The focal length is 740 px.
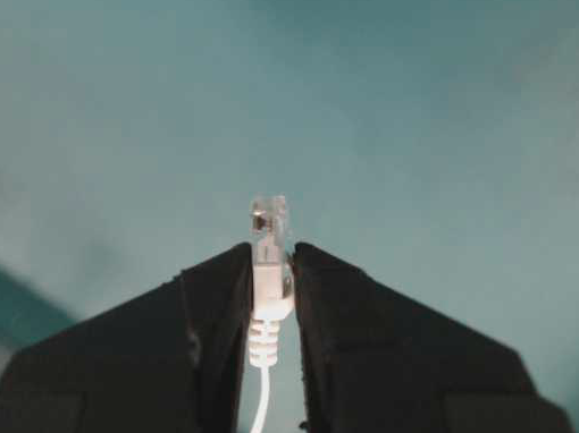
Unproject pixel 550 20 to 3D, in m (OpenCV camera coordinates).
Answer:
(0.075, -0.056, 0.214)

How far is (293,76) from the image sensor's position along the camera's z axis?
220 millimetres

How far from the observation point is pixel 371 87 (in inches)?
8.67

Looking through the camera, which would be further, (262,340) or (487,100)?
(487,100)

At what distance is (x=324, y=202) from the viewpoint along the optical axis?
23.0cm

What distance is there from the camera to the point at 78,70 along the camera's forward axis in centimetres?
22.2

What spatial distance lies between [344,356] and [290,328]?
0.511ft

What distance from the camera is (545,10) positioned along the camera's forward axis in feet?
0.699

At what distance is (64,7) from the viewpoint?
0.217 m

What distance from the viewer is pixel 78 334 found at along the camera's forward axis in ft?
0.294

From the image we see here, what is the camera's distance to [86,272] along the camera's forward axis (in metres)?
0.239

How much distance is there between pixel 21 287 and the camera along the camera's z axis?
0.792 feet

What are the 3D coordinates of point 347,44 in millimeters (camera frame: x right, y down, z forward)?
(17, -50, 217)

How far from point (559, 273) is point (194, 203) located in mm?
117

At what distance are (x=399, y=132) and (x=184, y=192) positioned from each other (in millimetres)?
68

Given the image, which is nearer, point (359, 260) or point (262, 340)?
point (262, 340)

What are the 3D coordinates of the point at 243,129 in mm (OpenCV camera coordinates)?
(-14, -26, 225)

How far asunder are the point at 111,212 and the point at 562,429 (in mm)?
182

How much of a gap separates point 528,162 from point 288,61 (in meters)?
0.078

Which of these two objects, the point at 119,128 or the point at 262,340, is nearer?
the point at 262,340

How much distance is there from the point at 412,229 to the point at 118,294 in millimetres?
97
